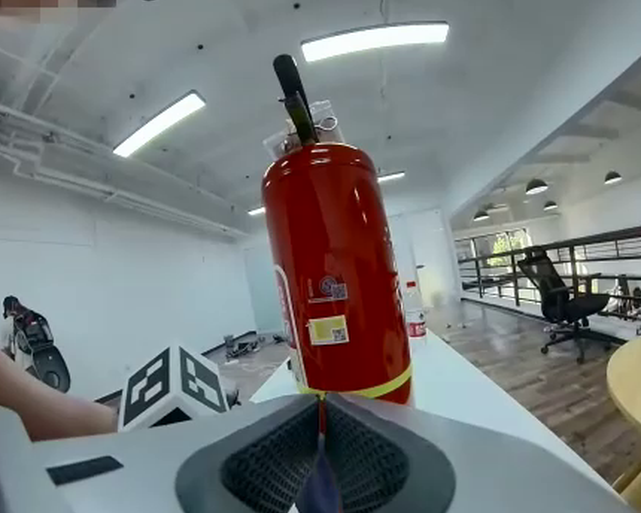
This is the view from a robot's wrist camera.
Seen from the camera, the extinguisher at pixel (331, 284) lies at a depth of 18.3cm.
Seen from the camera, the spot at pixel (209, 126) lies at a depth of 310.7cm.
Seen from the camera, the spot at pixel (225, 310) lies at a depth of 486.1cm.
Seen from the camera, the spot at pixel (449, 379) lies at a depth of 44.4cm.
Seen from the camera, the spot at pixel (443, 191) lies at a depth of 497.9cm.
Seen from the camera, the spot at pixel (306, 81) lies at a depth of 273.0cm.
